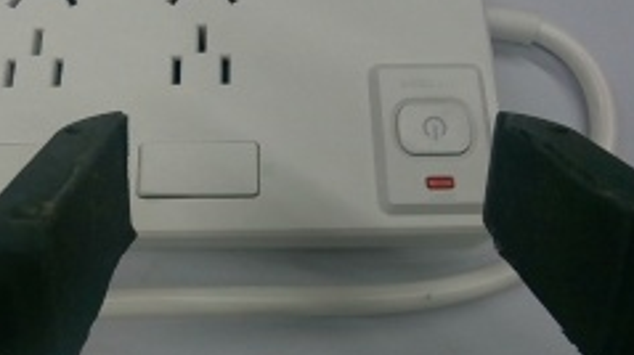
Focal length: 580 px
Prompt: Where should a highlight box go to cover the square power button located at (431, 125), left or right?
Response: Right.

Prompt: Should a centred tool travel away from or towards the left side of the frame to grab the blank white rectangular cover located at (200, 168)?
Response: Towards.

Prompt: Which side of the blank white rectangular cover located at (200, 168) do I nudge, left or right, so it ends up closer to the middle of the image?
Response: Left.

